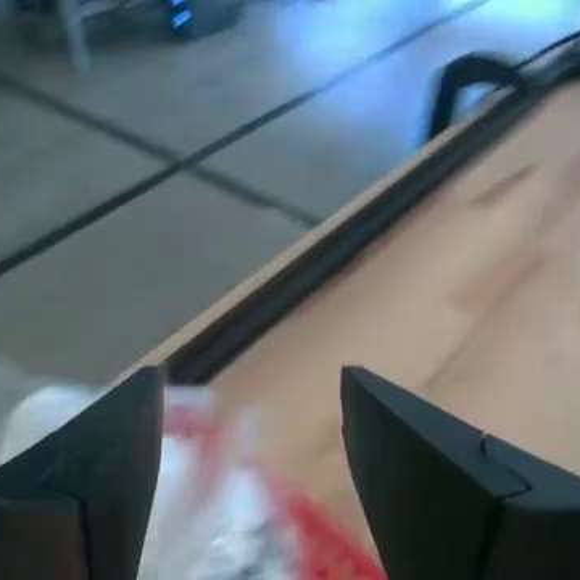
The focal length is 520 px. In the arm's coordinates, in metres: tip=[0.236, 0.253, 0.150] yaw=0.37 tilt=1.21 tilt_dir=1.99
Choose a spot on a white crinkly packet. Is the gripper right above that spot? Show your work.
White crinkly packet: at (16, 421)
Going straight down, the gripper lands at: (277, 569)
Error right in the picture ≈ -0.084 m
Error up in the picture ≈ 0.036 m
Picture right, in the arm's axes = (cos(yaw), sin(yaw)) = (cos(0.37), sin(0.37)) = (0.932, 0.362)
Picture up, in the arm's axes = (-sin(yaw), cos(yaw)) = (-0.362, 0.932)
Move = error right × picture right + error up × picture up = -0.084 × (0.932, 0.362) + 0.036 × (-0.362, 0.932) = (-0.091, 0.003) m
Target = tip + move = (0.236, 0.253) + (-0.091, 0.003) = (0.145, 0.256) m
Distance to move = √((-0.091)² + 0.003²) = 0.091 m
Lined up (within 0.02 m)? 0.091 ≥ 0.02, so no
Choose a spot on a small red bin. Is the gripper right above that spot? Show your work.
Small red bin: at (294, 519)
Going straight down, the gripper lands at: (277, 569)
Error right in the picture ≈ 0.008 m
Error up in the picture ≈ 0.023 m
Picture right, in the arm's axes = (cos(yaw), sin(yaw)) = (cos(0.37), sin(0.37)) = (0.932, 0.362)
Picture up, in the arm's axes = (-sin(yaw), cos(yaw)) = (-0.362, 0.932)
Move = error right × picture right + error up × picture up = 0.008 × (0.932, 0.362) + 0.023 × (-0.362, 0.932) = (-0.001, 0.024) m
Target = tip + move = (0.236, 0.253) + (-0.001, 0.024) = (0.235, 0.277) m
Distance to move = √((-0.001)² + 0.024²) = 0.024 m
Lined up (within 0.02 m)? 0.024 ≥ 0.02, so no
